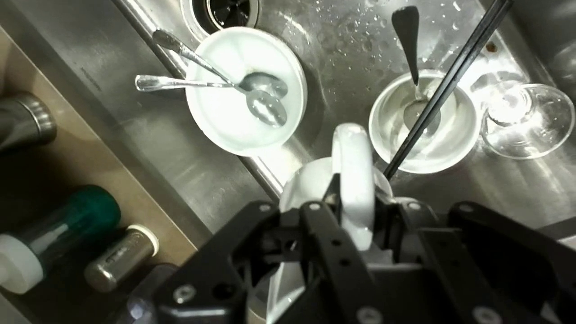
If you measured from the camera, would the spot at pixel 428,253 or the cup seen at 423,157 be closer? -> spot at pixel 428,253
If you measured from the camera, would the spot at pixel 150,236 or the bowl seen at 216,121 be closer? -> spot at pixel 150,236
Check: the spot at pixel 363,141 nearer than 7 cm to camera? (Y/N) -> N
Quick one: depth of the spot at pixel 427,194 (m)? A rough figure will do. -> 0.45
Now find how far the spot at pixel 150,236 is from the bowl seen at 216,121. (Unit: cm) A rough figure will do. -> 17
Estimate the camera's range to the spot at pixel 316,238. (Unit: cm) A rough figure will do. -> 10
